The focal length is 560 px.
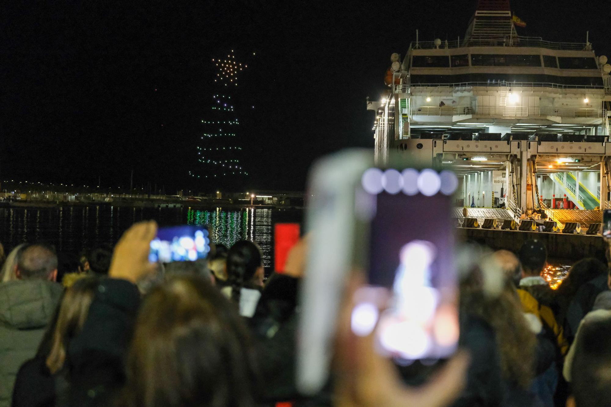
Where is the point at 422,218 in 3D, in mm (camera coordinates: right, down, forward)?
(336, 44, 1598)

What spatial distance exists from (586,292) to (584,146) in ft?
116

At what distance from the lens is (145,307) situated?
155 centimetres

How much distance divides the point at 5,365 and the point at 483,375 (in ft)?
9.66

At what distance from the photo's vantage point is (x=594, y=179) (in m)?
43.8

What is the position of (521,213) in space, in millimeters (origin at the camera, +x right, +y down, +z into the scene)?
(13682, 621, 35438)

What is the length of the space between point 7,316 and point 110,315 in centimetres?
158

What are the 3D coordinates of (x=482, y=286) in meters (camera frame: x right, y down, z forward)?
(0.84, 0.40, 2.67)

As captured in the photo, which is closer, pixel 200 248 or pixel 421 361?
pixel 421 361

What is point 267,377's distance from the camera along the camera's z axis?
6.46 ft

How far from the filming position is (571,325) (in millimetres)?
4277

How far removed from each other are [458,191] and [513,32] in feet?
184

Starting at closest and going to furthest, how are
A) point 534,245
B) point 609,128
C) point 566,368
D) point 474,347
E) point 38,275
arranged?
point 474,347
point 566,368
point 38,275
point 534,245
point 609,128

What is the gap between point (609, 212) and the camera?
570cm

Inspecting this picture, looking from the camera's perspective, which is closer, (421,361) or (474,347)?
(421,361)

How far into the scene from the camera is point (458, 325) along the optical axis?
1.56 metres

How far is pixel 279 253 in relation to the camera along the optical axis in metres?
2.79

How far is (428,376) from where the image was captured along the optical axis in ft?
4.94

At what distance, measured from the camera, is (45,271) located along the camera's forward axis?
3.77 metres

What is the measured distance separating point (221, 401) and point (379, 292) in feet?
1.69

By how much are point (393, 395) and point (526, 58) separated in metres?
47.4

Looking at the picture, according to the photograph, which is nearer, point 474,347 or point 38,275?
point 474,347

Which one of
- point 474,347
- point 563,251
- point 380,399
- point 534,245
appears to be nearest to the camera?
point 380,399
